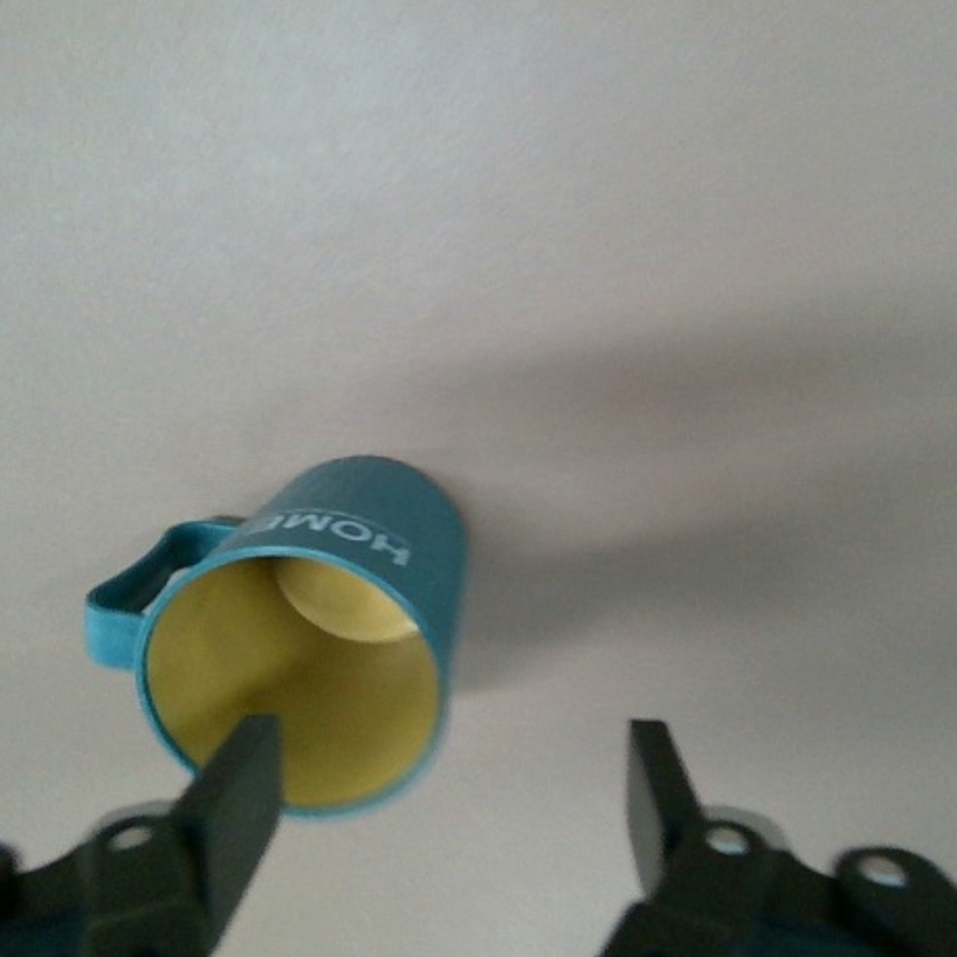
Ignoring sideways offset, the cup at 307,611 is ahead of the fingertips along the approach axis by 13.2 cm.
To reach the cup at 307,611, the hand has to go left.
